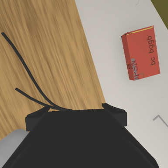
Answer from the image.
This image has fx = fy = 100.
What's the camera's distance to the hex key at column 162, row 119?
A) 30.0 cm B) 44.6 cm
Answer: A
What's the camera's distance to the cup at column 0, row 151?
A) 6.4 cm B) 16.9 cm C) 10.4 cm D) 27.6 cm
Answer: B
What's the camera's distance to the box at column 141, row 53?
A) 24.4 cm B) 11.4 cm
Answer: A
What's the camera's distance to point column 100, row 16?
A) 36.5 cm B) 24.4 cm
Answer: B
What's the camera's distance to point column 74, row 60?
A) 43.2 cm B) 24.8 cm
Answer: B
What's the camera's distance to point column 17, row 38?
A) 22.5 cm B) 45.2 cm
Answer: A
